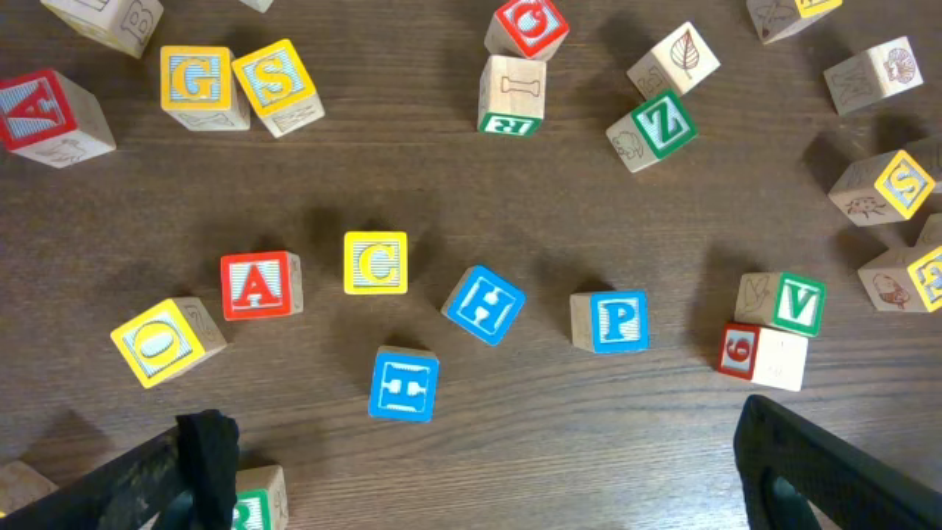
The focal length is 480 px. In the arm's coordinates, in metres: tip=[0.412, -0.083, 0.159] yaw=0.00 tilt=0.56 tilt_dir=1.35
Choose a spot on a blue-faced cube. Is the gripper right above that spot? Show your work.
Blue-faced cube: pixel (486, 302)
Spot straight below the gripper: (429, 359)
Error right in the picture ≈ 0.027 m
Error up in the picture ≈ 0.027 m
Picture right, in the arm's axes = (cos(yaw), sin(yaw)) = (cos(0.00), sin(0.00)) = (1.000, 0.000)
Picture up, in the arm's axes = (-sin(yaw), cos(yaw)) = (0.000, 1.000)
Move = error right × picture right + error up × picture up = 0.027 × (1.000, 0.000) + 0.027 × (0.000, 1.000) = (0.027, 0.027) m
New position = tip + move = (0.412, -0.083) + (0.027, 0.027) = (0.439, -0.056) m
Length of the move = √(0.027² + 0.027²) = 0.038 m
Lined up (within 0.02 m)? 0.038 ≥ 0.02, so no
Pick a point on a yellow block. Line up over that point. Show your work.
Yellow block: pixel (374, 249)
Spot straight below the gripper: (429, 359)
Error right in the picture ≈ -0.028 m
Error up in the picture ≈ 0.052 m
Picture right, in the arm's axes = (cos(yaw), sin(yaw)) = (cos(0.00), sin(0.00)) = (1.000, 0.000)
Picture up, in the arm's axes = (-sin(yaw), cos(yaw)) = (0.000, 1.000)
Move = error right × picture right + error up × picture up = -0.028 × (1.000, 0.000) + 0.052 × (0.000, 1.000) = (-0.028, 0.052) m
New position = tip + move = (0.412, -0.083) + (-0.028, 0.052) = (0.384, -0.031) m
Length of the move = √((-0.028)² + 0.052²) = 0.059 m
Already lined up (within 0.02 m)? 0.059 ≥ 0.02, so no
